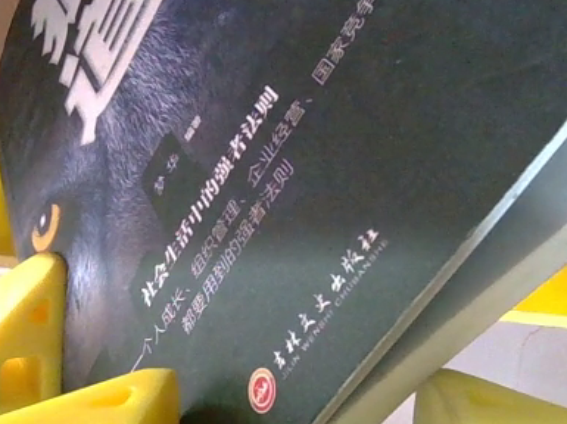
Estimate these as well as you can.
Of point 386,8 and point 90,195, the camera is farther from point 90,195.
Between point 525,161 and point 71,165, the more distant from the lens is point 71,165.
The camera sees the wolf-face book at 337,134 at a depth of 8 cm.
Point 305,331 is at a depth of 8 cm.
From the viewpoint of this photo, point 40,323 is 13 cm away.
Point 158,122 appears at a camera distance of 12 cm.
